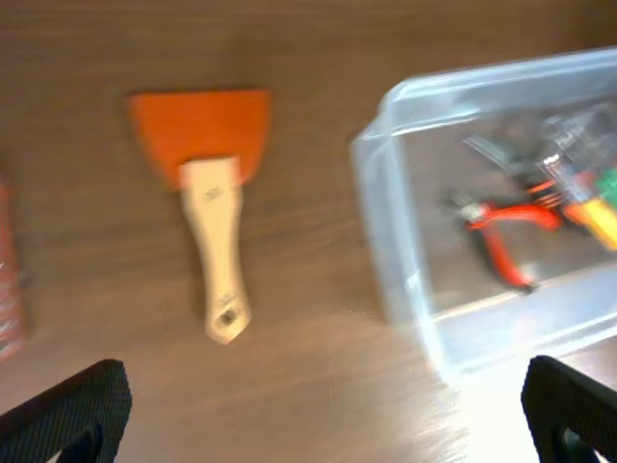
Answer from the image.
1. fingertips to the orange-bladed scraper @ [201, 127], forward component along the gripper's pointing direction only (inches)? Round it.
9
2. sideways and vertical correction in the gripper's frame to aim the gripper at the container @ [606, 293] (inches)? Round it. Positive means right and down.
(10, 5)
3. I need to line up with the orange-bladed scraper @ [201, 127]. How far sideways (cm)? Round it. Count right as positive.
-9
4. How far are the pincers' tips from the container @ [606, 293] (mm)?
360
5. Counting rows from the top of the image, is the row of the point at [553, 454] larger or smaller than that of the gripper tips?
larger
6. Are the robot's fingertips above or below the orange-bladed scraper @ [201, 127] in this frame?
below
